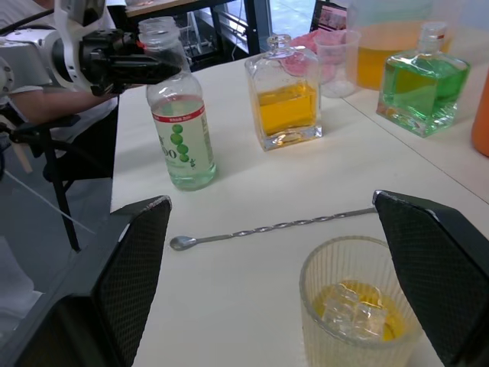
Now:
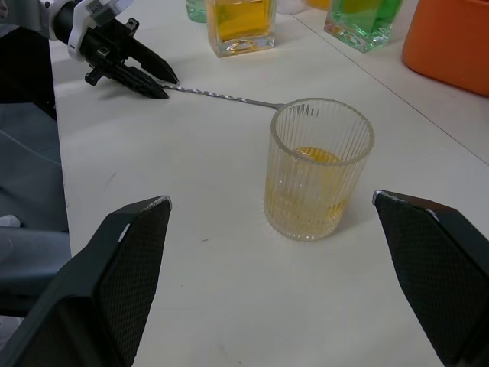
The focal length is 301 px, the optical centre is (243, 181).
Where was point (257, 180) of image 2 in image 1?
[297, 305]
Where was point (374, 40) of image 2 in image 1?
[436, 122]
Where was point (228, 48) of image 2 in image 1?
[275, 141]
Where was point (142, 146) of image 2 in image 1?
[180, 256]
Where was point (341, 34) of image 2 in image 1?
[396, 116]
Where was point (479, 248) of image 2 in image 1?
on the gripper
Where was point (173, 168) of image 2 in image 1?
[208, 285]
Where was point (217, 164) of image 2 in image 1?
[254, 282]
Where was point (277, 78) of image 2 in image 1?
[325, 172]
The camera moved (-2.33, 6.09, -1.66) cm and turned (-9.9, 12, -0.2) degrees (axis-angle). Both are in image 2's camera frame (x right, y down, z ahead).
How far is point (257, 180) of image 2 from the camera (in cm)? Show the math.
In image 1: (297, 305)
Lens distortion: small
Corrected for the turn = (297, 305) rotated by (9.9, -12, 0.2) degrees = (232, 246)
Disparity in y = 246 - 180 = 66 px
Pixels from centre = 246 - 181 = 65 px
Depth = (focal length × move down - pixels from centre × move ahead) / disparity = (301 × 6.09 - 65 × (-1.66)) / 66 = (1833.09 - (-107.9)) / 66 = 1940.99 / 66 = 29.4 cm
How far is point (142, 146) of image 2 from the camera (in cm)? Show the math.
In image 1: (180, 256)
Lens distortion: small
Corrected for the turn = (180, 256) rotated by (9.9, -12, 0.2) degrees = (113, 205)
Disparity in y = 205 - 146 = 59 px
Pixels from centre = 205 - 181 = 24 px
Depth = (focal length × move down - pixels from centre × move ahead) / disparity = (301 × 6.09 - 24 × (-1.66)) / 59 = (1833.09 - (-39.84)) / 59 = 1872.93 / 59 = 31.7 cm
